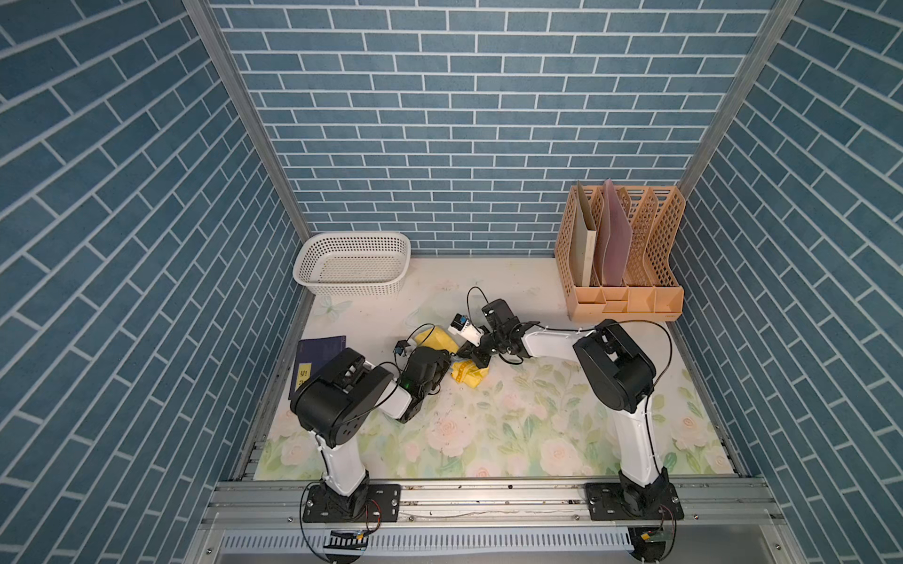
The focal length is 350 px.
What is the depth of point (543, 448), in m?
0.829
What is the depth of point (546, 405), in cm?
89.7
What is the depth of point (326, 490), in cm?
65.3
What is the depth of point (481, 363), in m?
0.883
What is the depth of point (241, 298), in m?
0.854
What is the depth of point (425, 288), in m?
1.139
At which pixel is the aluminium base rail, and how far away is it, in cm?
(423, 503), 76.4 cm
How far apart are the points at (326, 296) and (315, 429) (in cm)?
68.7
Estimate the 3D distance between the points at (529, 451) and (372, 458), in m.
0.370
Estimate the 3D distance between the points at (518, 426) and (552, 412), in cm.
9.7
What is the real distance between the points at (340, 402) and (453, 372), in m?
0.453
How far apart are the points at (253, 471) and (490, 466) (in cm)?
54.5
